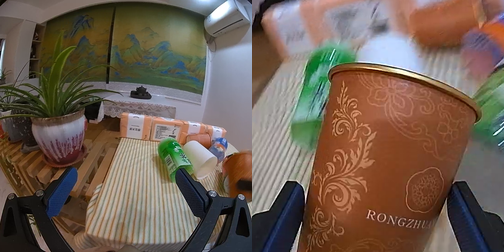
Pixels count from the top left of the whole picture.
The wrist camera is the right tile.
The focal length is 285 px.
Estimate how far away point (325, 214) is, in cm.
10.2
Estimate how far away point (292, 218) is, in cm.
9.8
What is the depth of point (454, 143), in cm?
10.3
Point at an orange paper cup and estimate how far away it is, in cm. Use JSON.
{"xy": [387, 184], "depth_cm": 9.6}
